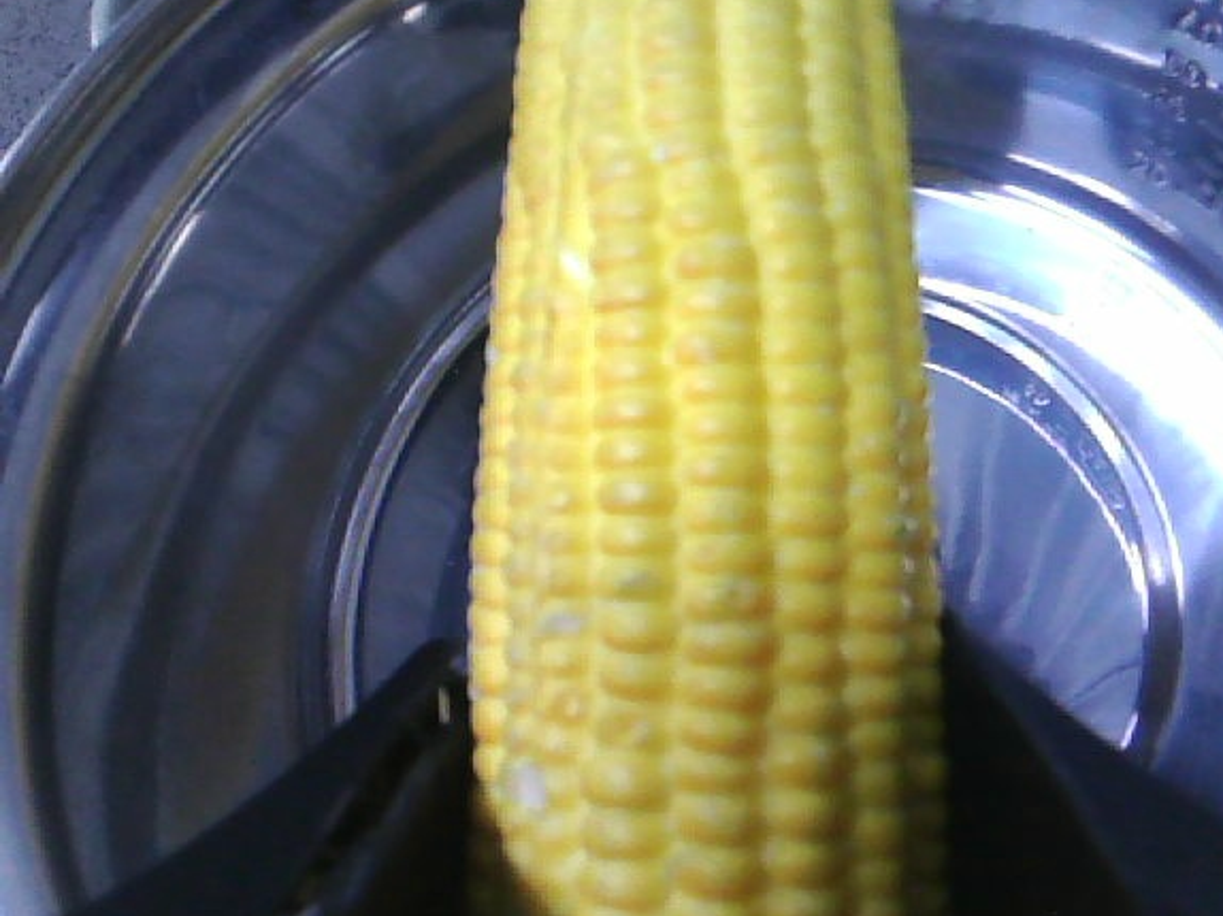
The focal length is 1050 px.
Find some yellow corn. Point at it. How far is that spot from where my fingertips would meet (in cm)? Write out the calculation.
Where the fingertips would meet: at (701, 712), depth ≈ 11.7 cm
Yellow corn: at (706, 427), depth ≈ 8.8 cm
Forward = object depth - fingertip depth = 8.8 - 11.7 = -2.9 cm
Right of the fingertips ≈ 0.0 cm
Down from the fingertips ≈ -3.2 cm
Total distance = sqrt(forward^2 + right^2 + down^2) = sqrt((-2.9)^2 + 0.0^2 + (-3.2)^2) = 4.3 cm
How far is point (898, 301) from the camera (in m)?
0.10
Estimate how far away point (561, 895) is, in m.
0.09
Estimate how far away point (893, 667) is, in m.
0.09
